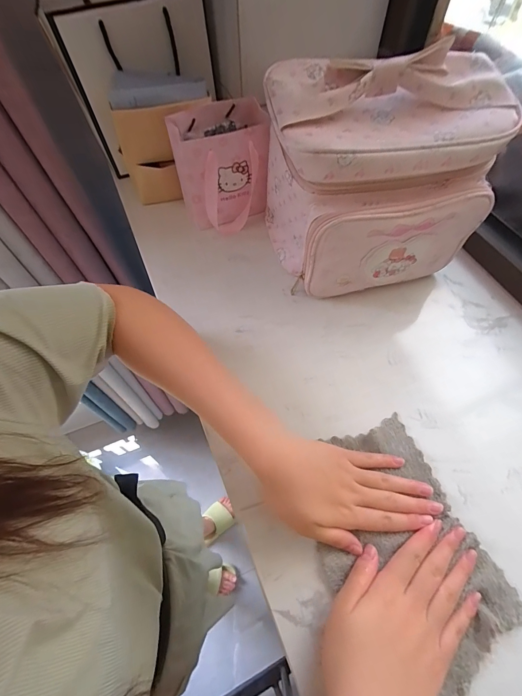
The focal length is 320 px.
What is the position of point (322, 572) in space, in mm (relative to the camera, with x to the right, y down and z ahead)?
(52, 190, 257)

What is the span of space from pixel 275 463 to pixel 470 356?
273mm

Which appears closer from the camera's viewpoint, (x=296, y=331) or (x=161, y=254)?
(x=296, y=331)

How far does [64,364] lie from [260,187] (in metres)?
0.351

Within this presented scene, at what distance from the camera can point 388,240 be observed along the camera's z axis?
1.111ft

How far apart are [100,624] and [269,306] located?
33.8cm

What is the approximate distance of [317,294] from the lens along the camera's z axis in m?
0.402

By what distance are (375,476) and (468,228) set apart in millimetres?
289

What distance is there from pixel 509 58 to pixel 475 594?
2.075 ft

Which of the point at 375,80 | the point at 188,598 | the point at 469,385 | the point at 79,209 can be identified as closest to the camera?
the point at 375,80

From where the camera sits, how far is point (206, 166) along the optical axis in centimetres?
41.9

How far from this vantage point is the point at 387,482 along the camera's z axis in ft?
0.931

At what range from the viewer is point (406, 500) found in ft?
0.910

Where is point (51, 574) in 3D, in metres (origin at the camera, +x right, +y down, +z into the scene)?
(-0.130, 0.142, 0.193)

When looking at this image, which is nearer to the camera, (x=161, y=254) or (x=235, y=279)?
(x=235, y=279)

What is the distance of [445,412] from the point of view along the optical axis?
0.332m

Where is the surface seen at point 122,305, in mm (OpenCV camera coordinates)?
(-125, -37, 299)

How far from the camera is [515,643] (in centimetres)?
23.1

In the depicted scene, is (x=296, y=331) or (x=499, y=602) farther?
(x=296, y=331)

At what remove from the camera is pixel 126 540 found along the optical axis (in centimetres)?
33.2

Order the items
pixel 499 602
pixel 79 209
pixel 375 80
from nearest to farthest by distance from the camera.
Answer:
pixel 499 602 → pixel 375 80 → pixel 79 209

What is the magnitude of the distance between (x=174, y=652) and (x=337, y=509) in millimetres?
304

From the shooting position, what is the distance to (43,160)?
522 mm
